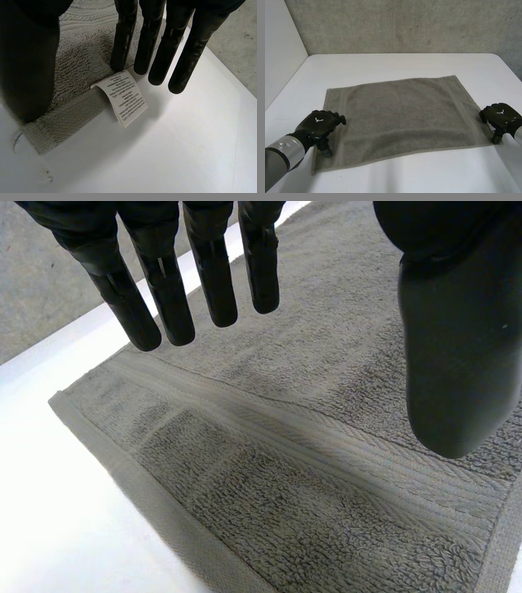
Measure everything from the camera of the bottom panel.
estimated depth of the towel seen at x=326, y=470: 158 mm.
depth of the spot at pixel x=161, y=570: 153 mm.
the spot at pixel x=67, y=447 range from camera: 261 mm.
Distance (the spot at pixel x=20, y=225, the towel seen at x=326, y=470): 690 mm.
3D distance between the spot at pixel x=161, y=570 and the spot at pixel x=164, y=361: 197 mm.
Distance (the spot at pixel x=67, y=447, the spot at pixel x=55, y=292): 495 mm.
